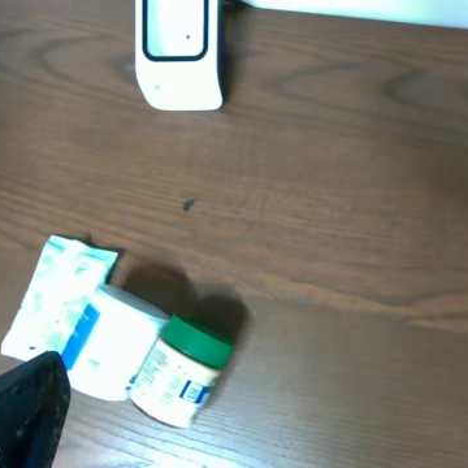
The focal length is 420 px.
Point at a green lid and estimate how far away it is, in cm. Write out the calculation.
Position in the image: (194, 339)
Edges: (165, 327), (229, 358)
Size in pixels = √((229 − 165)² + (358 − 327)²) = 71 px
True size ≈ 6.5 cm
Depth = focal length × true size ÷ size in pixels = 420 × 6.5 ÷ 71 = 38.5 cm
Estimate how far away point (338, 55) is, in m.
0.50
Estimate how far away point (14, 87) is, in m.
0.53
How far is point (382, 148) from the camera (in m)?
0.47
